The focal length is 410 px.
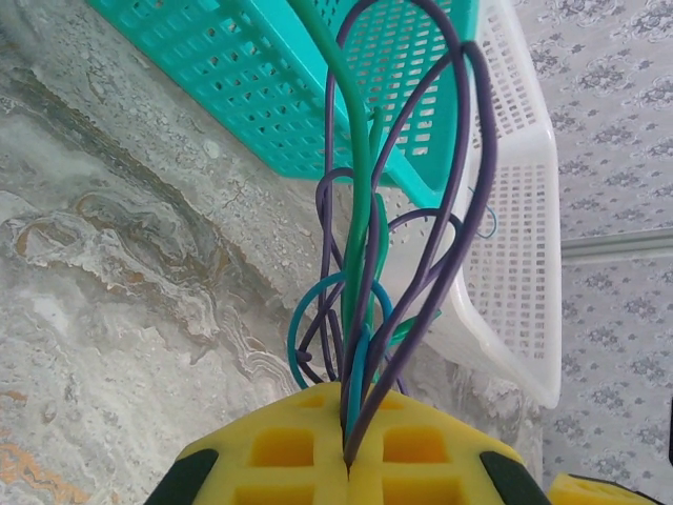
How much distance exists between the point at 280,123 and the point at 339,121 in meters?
0.05

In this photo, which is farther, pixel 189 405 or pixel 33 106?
pixel 189 405

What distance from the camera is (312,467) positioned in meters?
0.06

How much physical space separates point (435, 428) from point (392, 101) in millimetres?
245

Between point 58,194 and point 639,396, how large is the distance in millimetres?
886

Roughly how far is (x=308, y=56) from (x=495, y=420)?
0.54 m

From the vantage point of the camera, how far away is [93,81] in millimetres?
183

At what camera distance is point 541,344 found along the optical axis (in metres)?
0.41

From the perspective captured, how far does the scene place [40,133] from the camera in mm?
164

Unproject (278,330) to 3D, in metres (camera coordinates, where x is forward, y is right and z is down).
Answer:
(0.255, -0.039, 0.048)

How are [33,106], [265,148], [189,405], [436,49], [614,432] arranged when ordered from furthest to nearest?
[614,432] → [436,49] → [265,148] → [189,405] → [33,106]

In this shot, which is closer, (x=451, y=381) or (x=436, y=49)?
(x=436, y=49)

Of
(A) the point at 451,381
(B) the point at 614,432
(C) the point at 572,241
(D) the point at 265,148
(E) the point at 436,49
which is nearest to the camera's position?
(D) the point at 265,148

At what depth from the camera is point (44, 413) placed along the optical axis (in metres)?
0.16

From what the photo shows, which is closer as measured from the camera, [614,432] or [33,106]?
[33,106]

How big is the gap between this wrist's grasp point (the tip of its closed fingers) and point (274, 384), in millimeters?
166

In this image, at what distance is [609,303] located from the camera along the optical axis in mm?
812

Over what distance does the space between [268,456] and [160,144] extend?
0.18 metres

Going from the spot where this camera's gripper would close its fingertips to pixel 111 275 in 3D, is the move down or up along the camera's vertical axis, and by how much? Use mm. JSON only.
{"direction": "up", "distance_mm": 25}

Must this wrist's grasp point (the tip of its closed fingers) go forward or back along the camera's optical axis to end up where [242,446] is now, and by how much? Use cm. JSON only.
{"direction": "back", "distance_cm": 2.8}

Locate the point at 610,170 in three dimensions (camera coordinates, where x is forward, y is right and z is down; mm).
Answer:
(677, 446, -136)

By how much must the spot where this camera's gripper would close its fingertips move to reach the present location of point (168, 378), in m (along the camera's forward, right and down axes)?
(0.103, -0.084, 0.025)

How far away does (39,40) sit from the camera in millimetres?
168

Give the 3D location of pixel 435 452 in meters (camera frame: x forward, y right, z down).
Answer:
(0.067, 0.015, 0.033)

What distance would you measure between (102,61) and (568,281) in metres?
0.92

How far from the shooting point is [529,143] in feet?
1.70

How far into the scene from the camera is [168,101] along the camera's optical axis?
8.34 inches
